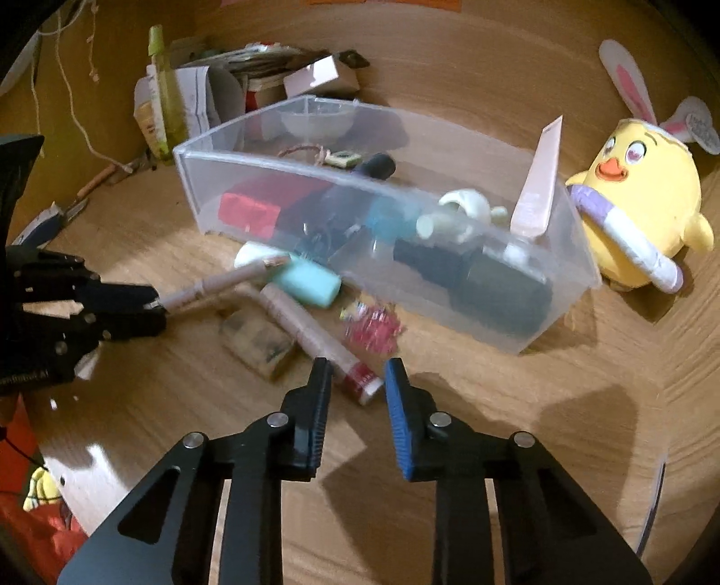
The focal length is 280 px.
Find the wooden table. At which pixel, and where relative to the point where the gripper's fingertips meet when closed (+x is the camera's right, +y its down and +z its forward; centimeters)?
(495, 405), offset (7.5, 2.1, 0.0)

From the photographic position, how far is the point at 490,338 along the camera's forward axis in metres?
0.149

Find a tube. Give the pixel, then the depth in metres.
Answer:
(315, 342), 0.133 metres

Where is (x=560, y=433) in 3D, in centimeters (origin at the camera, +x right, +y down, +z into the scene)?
(12.1, 7.8, 11.6)

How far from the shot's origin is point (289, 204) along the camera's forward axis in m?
0.142

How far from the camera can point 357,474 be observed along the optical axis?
0.107 m

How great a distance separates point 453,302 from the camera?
0.143 m

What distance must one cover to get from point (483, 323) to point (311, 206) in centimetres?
11.3

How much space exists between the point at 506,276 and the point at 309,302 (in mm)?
106

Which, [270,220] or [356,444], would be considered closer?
[356,444]

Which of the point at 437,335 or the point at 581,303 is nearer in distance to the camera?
the point at 437,335

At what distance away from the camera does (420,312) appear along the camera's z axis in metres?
0.162

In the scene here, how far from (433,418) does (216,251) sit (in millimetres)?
186

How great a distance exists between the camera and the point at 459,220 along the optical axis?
0.103m

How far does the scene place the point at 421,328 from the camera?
158 mm

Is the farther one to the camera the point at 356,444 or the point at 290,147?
the point at 290,147

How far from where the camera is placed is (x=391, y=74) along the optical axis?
0.270 metres

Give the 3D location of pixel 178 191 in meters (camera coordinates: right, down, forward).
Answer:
(-0.198, -0.122, 0.251)

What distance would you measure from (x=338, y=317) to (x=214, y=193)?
11.8 cm
